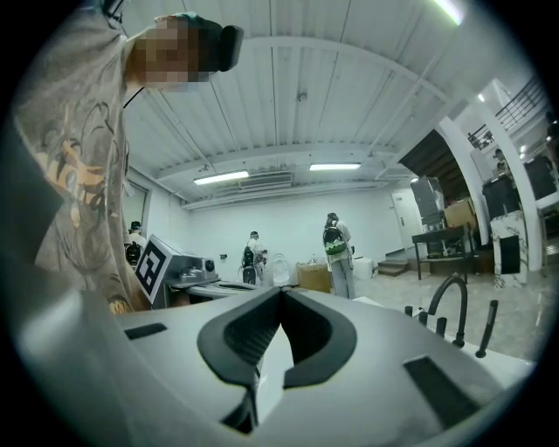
Taking the spot at (201, 185) as the closer one, how much farther is the spot at (246, 213)? Round it. It's 0.6 metres deeper.
